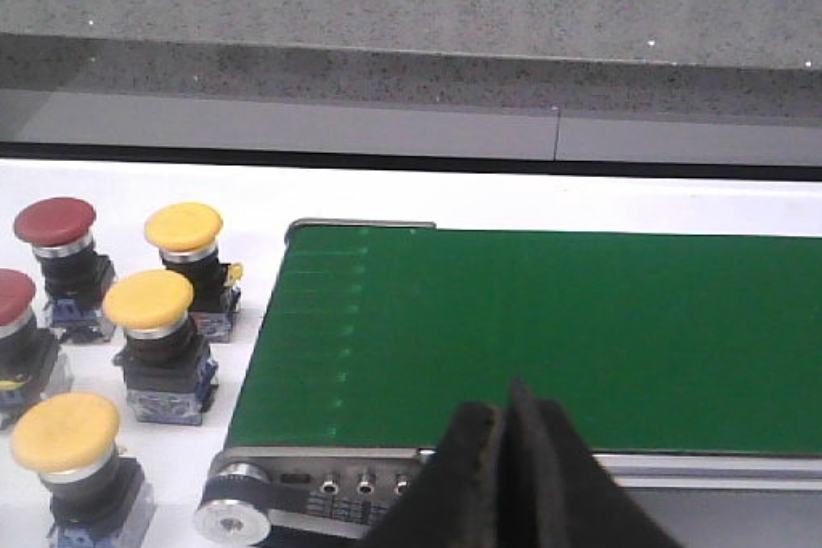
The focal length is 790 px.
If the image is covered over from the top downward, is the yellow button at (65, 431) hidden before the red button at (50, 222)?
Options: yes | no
no
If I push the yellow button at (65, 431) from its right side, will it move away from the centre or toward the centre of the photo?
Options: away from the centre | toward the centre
away from the centre
